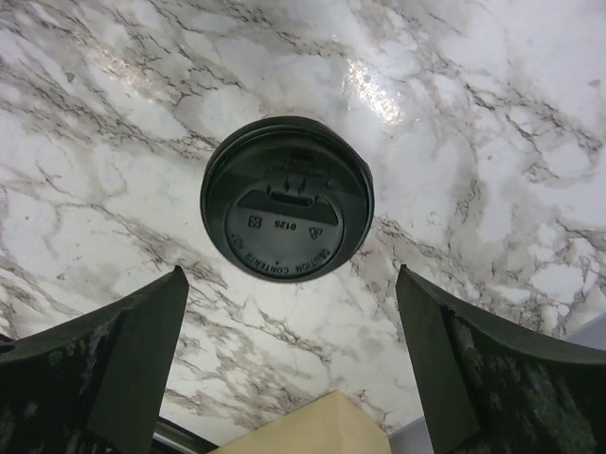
Depth ordering question: the round black lid located at 286,199 in front of the surface at 444,283 relative to the camera? Return JSON.
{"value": true}

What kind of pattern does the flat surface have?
Marble-like grey veins on white

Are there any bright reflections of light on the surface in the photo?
Yes, there are a few bright glare spots on the shiny surface.

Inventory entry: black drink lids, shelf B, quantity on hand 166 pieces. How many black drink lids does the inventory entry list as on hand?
The entry lists 166 pieces on hand.

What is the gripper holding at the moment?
Nothing

distance camera the surface at 120,26
Use inches. Return JSON.
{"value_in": 10}

